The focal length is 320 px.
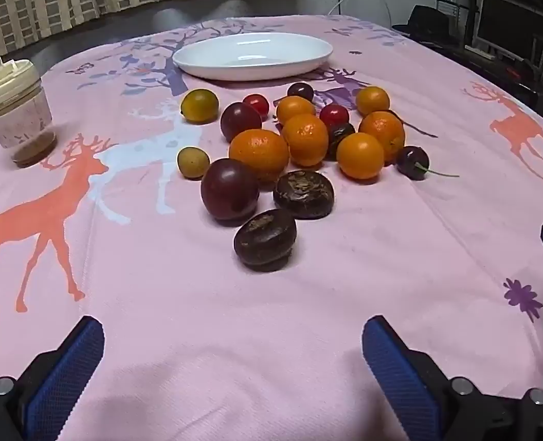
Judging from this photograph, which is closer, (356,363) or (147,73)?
(356,363)

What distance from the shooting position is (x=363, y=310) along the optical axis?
16.1cm

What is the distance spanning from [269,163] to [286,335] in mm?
121

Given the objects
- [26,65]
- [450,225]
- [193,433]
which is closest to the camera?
[193,433]

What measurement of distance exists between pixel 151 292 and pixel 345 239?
0.126 meters

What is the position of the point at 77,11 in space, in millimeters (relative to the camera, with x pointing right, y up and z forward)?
(-611, 714, 732)

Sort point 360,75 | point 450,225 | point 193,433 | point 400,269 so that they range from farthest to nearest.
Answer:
point 360,75 → point 450,225 → point 400,269 → point 193,433

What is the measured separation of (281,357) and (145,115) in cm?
32.6

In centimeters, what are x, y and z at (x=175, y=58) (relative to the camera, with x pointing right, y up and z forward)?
(-14.1, 25.0, 42.4)

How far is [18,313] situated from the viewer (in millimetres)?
157

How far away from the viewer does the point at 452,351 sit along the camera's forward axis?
0.132 meters

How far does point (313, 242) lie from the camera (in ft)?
0.662

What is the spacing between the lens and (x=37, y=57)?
897mm

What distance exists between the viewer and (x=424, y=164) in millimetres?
242

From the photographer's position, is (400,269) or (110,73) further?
(110,73)

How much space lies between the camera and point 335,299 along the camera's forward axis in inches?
6.63

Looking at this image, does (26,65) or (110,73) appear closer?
(26,65)

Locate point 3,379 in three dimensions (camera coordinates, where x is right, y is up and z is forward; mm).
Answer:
(-72, -44, 54)

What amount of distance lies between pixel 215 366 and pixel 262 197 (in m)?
0.130

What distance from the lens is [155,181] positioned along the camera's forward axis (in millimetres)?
252

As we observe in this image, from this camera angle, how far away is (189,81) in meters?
0.414

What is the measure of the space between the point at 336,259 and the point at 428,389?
0.125m

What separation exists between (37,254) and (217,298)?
152 millimetres
